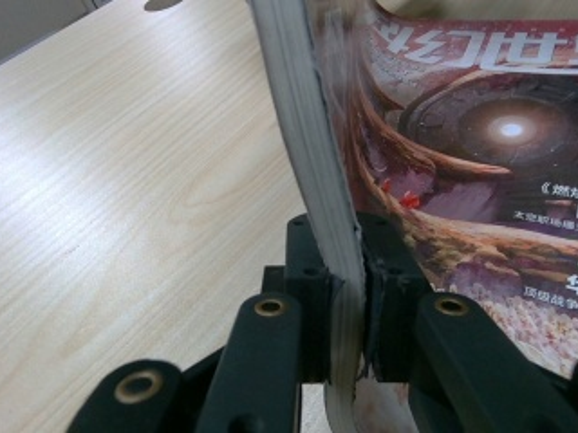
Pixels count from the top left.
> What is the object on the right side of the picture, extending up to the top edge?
It is a magazine or paperback book with a colourful illustrated cover bearing Chinese text.
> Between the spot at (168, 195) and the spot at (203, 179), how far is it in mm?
~21 mm
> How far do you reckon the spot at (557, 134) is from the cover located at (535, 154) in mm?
~16 mm
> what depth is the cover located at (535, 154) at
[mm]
~167 mm
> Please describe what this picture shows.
A black two-fingered gripper is holding a magazine or paperback with a colourful illustrated cover and Chinese text, above a pale wood-grain table.
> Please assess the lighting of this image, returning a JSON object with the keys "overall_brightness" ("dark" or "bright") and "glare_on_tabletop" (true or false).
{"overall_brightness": "bright", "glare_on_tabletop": true}
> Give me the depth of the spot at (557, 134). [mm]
~170 mm
